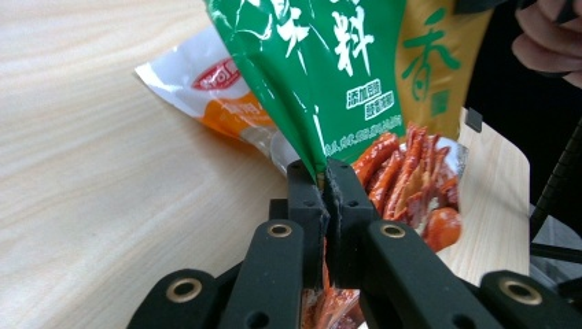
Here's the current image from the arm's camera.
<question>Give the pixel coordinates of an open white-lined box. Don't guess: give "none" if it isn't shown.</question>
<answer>none</answer>
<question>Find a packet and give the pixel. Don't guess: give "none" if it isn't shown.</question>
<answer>(227, 96)</answer>
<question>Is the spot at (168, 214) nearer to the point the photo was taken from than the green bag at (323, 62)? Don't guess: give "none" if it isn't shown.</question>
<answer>Nope.</answer>
